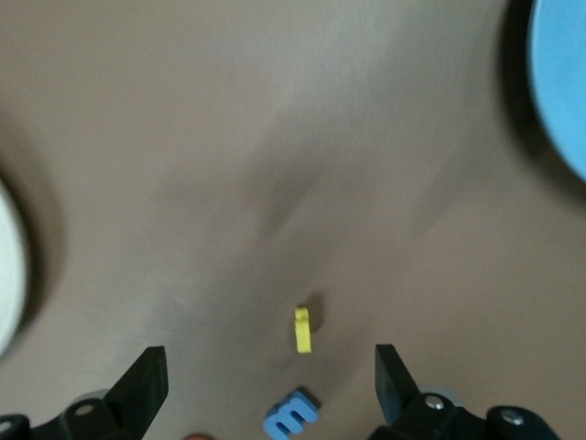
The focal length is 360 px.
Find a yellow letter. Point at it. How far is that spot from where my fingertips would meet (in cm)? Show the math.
Where the fingertips would meet: pixel (271, 350), depth ~ 16.4 cm
Yellow letter: pixel (304, 330), depth ~ 21.8 cm
Forward = object depth - fingertip depth = 21.8 - 16.4 = 5.4 cm
Right of the fingertips ~ 1.7 cm
Down from the fingertips ~ 0.7 cm
Distance = sqrt(forward**2 + right**2 + down**2) = sqrt(5.4**2 + 1.7**2 + 0.7**2) = 5.7 cm
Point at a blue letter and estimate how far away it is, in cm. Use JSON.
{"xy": [293, 414], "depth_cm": 24.8}
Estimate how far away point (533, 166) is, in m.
0.215
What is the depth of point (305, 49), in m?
0.203
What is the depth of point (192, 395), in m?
0.253
